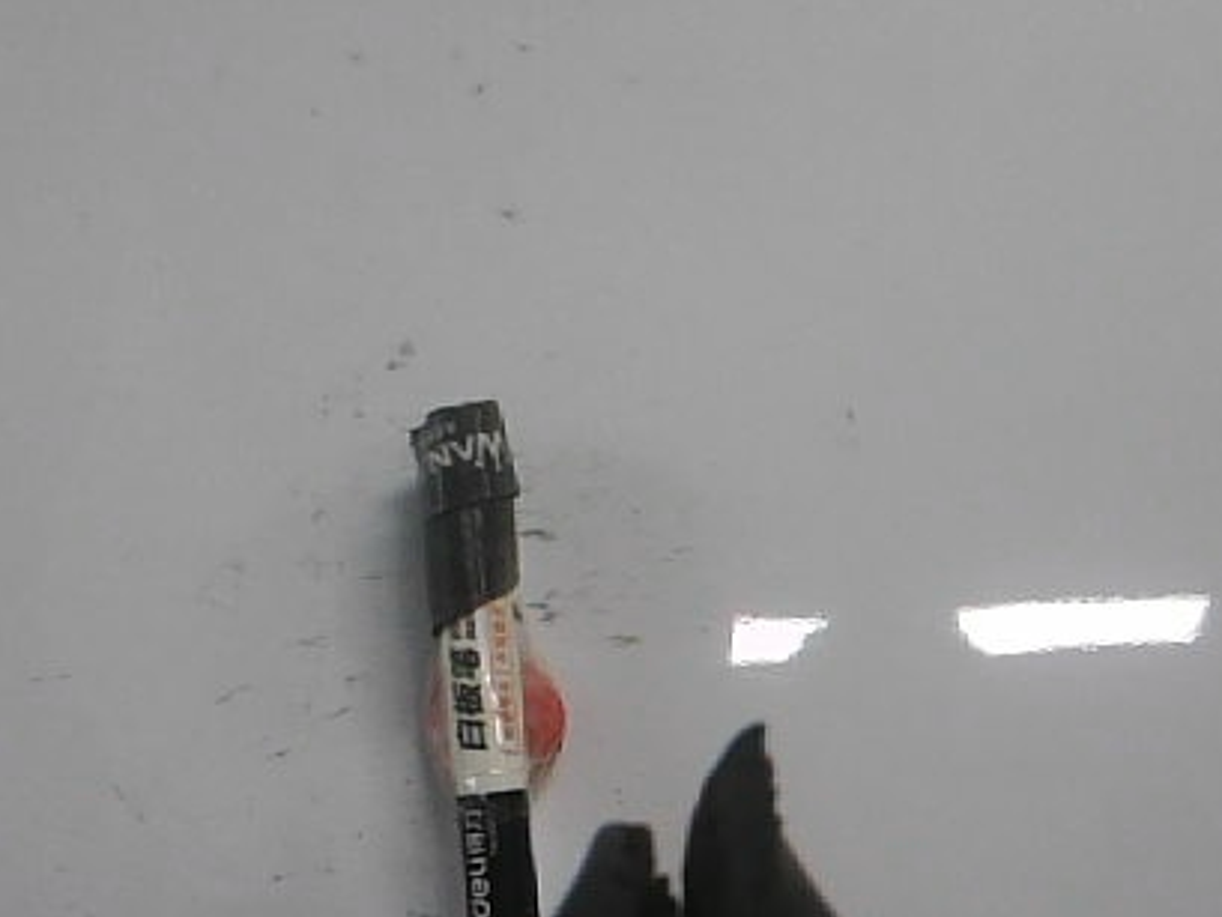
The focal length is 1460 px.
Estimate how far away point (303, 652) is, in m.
0.325
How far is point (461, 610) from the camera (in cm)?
29.9
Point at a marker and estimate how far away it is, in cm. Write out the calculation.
Pixel: (470, 485)
Edge pixels: (444, 699), (524, 692)
Size in pixels = √((524 − 444)² + (699 − 692)²) = 80 px
Physical size ≈ 1.6 cm
Depth = focal length × physical size / size in pixels = 1460 × 1.6 / 80 = 29.2 cm
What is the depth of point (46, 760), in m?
0.318
